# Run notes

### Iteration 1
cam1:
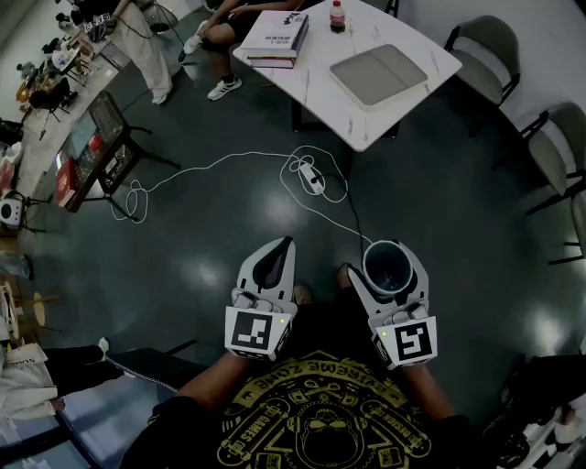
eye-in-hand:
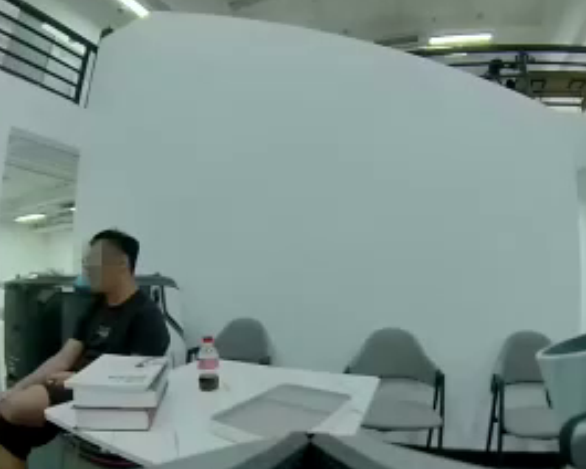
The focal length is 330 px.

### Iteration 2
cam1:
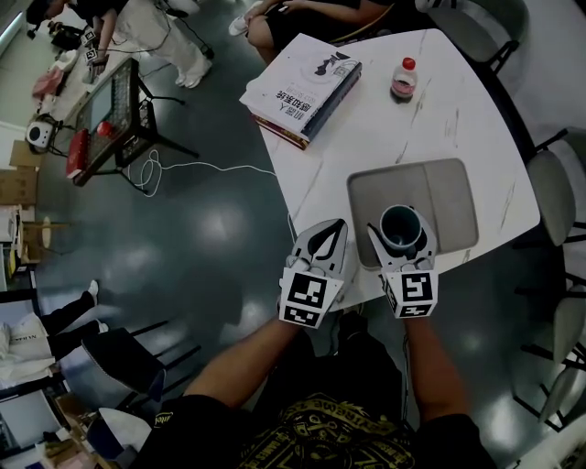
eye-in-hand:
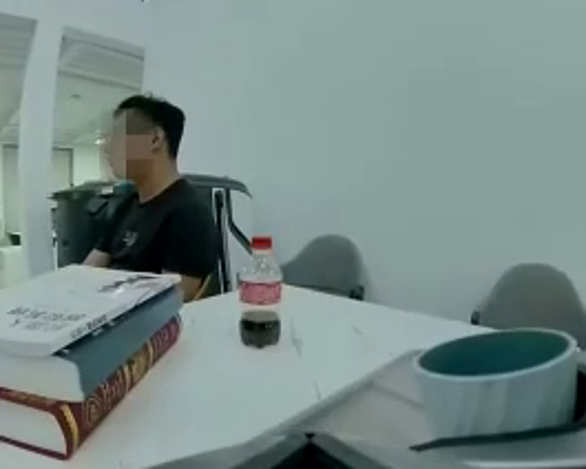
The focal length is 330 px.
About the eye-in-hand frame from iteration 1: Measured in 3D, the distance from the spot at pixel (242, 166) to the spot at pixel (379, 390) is 1.70 m.
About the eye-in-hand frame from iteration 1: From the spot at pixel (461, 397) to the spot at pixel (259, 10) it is 6.99 m.
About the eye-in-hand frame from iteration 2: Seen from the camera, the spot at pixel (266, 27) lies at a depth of 1.92 m.
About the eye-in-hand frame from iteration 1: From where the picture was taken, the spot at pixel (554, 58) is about 3.05 m away.
